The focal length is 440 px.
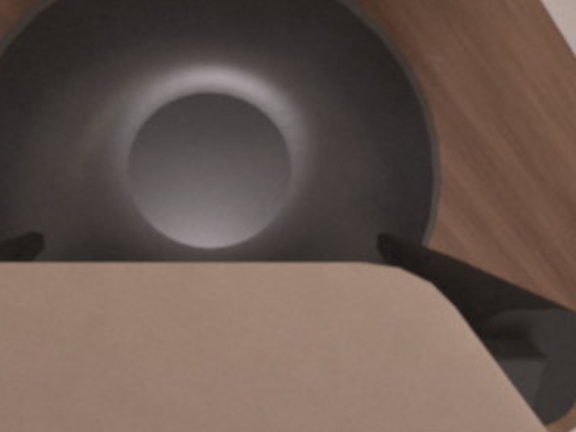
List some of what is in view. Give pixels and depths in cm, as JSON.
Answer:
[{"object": "bowl", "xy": [197, 120], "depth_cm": 19.5}]

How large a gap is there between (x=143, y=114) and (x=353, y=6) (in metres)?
0.100

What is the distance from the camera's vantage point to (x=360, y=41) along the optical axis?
156 mm

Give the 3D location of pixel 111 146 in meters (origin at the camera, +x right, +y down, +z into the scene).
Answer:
(-0.080, -0.032, 0.192)

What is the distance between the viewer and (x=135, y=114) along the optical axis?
18.9cm

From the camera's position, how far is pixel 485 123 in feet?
0.720

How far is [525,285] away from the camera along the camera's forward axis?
0.262 m

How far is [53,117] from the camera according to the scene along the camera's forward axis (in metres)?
0.169

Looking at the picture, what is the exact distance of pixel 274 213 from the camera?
21.9 cm

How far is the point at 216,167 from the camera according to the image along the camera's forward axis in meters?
0.205

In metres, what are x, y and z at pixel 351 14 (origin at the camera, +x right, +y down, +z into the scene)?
(0.021, -0.068, 0.146)

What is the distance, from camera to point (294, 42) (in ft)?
0.559
